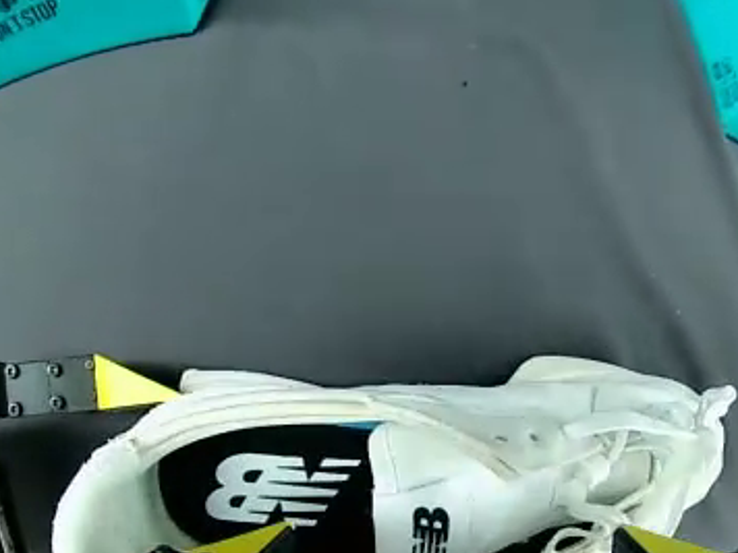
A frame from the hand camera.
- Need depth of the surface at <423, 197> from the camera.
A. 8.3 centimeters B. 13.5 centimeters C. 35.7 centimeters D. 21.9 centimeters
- D
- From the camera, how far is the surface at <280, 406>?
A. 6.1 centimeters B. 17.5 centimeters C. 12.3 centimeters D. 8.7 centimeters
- C
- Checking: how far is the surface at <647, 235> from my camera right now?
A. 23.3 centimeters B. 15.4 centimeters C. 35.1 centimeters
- A
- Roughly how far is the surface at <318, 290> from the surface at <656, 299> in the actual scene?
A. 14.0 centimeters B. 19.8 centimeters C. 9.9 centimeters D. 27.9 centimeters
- B
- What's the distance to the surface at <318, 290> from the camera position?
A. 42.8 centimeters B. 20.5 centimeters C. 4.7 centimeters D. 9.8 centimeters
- B
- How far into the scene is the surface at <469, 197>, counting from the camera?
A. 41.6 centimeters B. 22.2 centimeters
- B
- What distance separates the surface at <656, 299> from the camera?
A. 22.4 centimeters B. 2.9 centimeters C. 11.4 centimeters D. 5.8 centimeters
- A
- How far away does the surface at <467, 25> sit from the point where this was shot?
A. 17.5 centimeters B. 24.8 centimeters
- B
